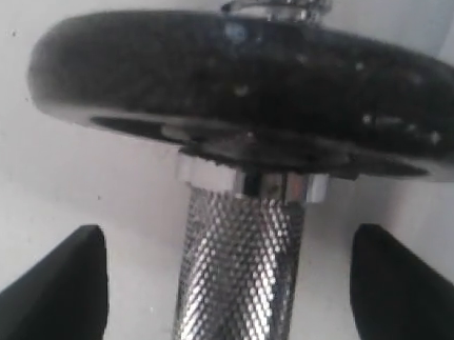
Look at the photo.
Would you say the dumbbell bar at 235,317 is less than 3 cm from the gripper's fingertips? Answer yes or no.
yes
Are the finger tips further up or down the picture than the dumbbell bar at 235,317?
up
